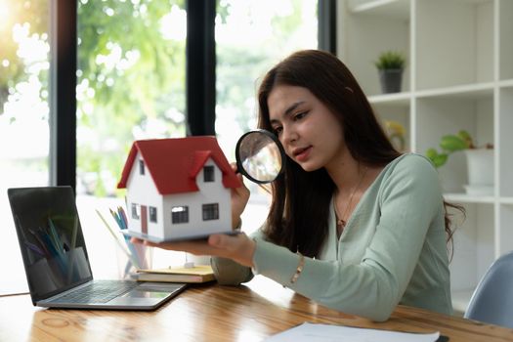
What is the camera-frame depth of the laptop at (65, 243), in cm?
143.7
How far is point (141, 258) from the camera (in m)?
1.757
